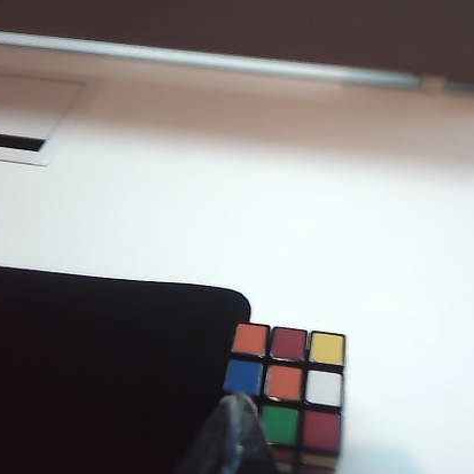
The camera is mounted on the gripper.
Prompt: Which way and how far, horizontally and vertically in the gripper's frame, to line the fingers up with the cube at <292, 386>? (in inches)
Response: The gripper should go 0.4 in to the right and 4.7 in down.

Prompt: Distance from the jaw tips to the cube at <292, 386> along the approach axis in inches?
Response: Around 3.9 in forward.

